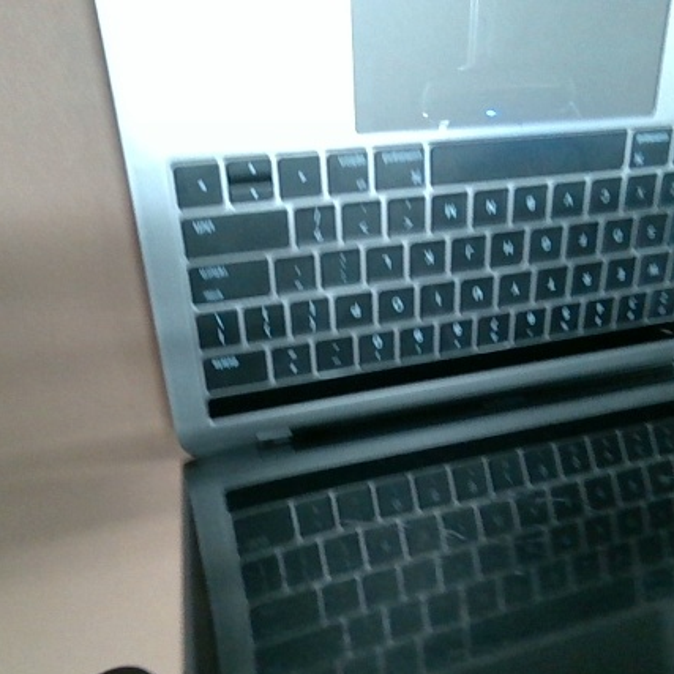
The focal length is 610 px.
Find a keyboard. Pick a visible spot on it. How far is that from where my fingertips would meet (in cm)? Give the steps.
Where the fingertips would meet: at (291, 616), depth: about 16.4 cm
Keyboard: at (400, 264), depth: about 25.6 cm
Forward = object depth - fingertip depth = 25.6 - 16.4 = 9.2 cm
Right of the fingertips: about 4.0 cm
Down from the fingertips: about -11.3 cm
Straight-line distance = sqrt(forward^2 + right^2 + down^2) = sqrt(9.2^2 + 4.0^2 + (-11.3)^2) = 15.1 cm
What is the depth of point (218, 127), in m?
0.217
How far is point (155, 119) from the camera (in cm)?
21.0
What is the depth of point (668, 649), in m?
0.151
